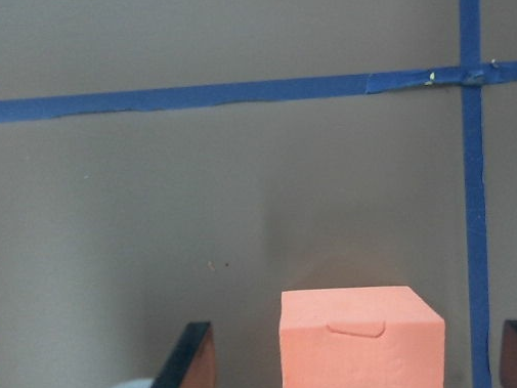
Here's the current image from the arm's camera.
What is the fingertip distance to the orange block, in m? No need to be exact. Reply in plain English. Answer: 0.01 m away.
